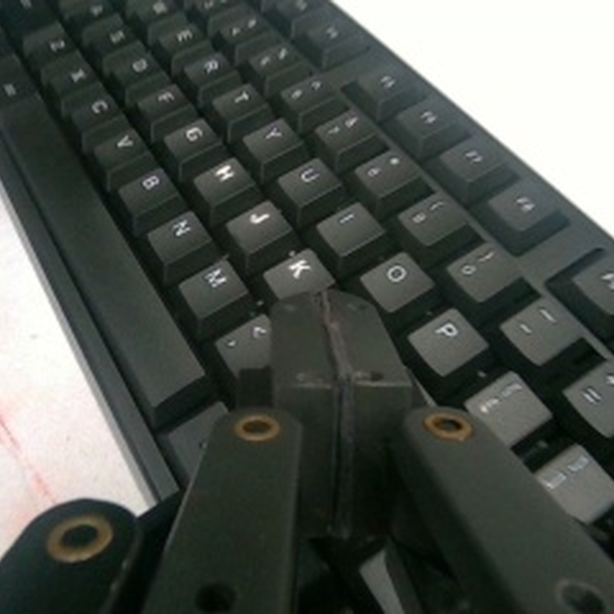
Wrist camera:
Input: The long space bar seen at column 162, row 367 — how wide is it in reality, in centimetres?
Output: around 1.6 centimetres
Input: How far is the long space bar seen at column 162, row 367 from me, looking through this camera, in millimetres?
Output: around 131 millimetres
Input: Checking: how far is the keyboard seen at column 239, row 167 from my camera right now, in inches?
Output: around 6.2 inches
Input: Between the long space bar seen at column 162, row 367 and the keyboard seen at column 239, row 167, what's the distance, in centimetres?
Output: around 6.2 centimetres
